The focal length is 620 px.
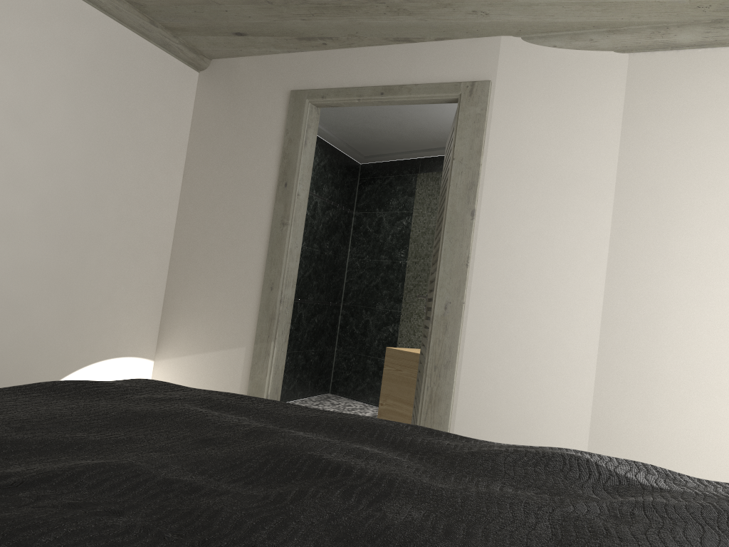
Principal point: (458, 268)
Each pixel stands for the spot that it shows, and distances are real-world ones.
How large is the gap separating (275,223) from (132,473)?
3296 mm

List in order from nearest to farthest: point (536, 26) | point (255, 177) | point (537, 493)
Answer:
1. point (537, 493)
2. point (536, 26)
3. point (255, 177)

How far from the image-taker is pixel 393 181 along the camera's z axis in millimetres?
7184

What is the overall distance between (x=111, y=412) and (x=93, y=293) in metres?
2.88

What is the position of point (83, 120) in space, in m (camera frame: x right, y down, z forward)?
(-2.26, -0.90, 3.76)

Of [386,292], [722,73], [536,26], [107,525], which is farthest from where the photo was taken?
[386,292]

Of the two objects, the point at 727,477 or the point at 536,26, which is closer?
the point at 727,477

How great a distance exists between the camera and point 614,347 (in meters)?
3.33

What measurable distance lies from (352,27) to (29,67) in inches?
70.3

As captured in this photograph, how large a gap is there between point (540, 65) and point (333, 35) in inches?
53.6

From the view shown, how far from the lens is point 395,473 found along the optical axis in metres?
1.25

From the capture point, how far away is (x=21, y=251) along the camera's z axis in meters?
3.46

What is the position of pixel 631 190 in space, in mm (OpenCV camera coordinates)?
(948, -426, 3387)

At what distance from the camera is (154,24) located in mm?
4085

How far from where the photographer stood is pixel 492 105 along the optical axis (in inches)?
144

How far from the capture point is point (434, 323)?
363cm

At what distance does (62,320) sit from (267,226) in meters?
1.34

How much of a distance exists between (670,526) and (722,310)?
2.21 meters

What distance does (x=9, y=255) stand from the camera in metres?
3.39

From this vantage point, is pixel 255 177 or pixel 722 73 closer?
pixel 722 73

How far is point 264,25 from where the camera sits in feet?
12.9

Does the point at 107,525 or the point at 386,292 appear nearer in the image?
the point at 107,525

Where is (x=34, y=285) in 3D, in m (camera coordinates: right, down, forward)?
(-2.42, 0.10, 3.55)
